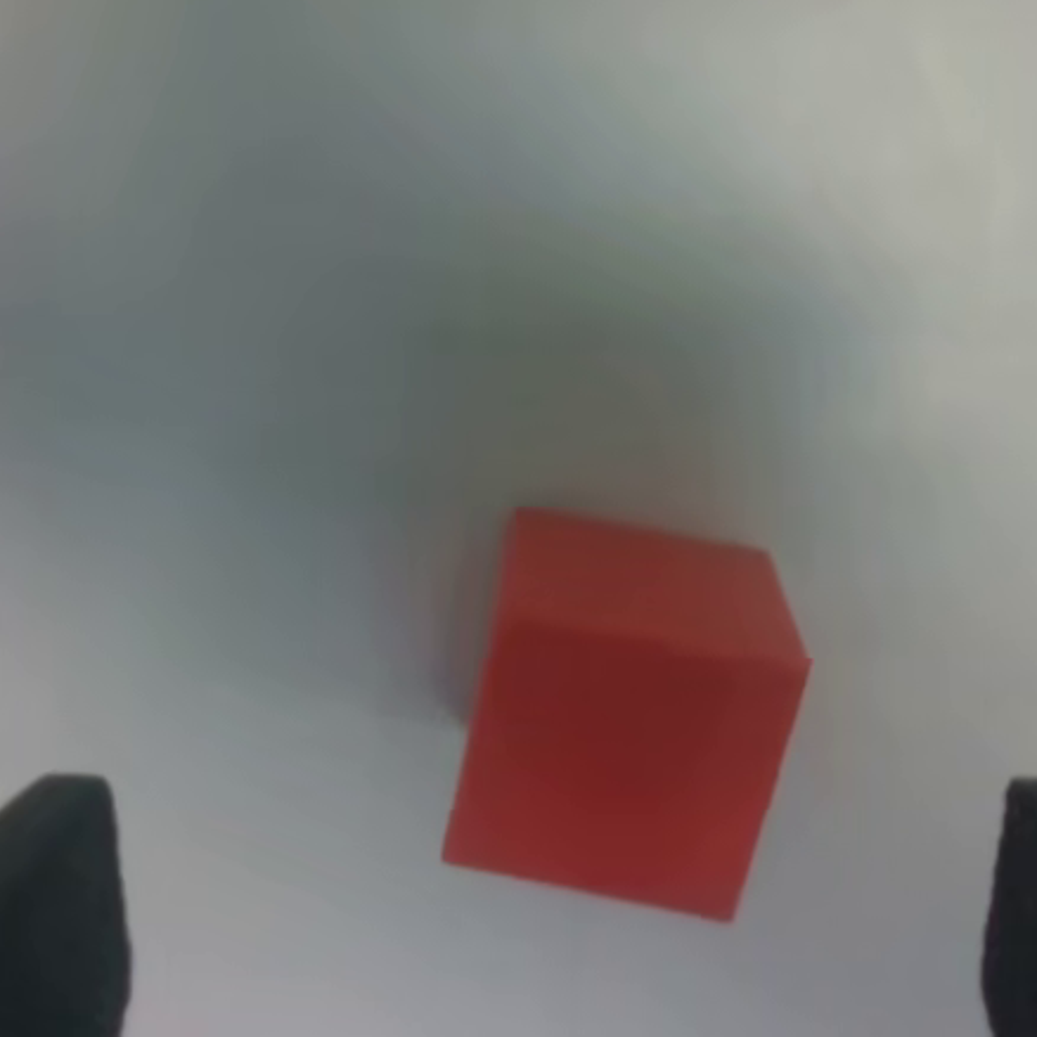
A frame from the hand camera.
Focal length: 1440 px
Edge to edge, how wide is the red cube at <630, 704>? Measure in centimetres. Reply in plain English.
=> From the image, the width of the red cube at <630, 704> is estimated at 4.0 centimetres.
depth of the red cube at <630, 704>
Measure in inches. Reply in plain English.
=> In this image, the depth of the red cube at <630, 704> is roughly 7.2 inches.
